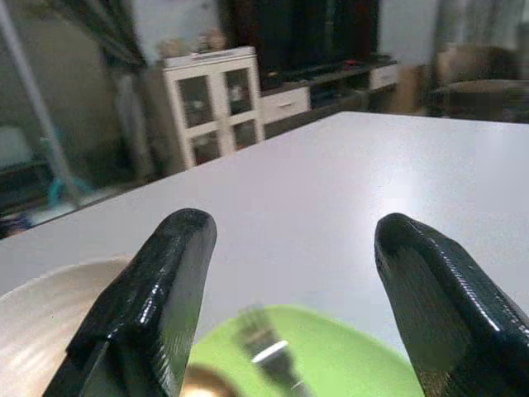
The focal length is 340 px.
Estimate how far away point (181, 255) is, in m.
0.072
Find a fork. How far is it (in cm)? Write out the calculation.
Position in the image: (267, 351)
Endpoints: (258, 365), (287, 348)
Apparent span = sqrt((287 - 258)**2 + (365 - 348)**2) = 34 px
Real span ~ 2.5 cm
Distance from the camera = focal length * real span / apparent span = 340 * 2.5 / 34 = 25.0 cm
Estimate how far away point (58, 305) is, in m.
0.309
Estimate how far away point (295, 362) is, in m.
0.238
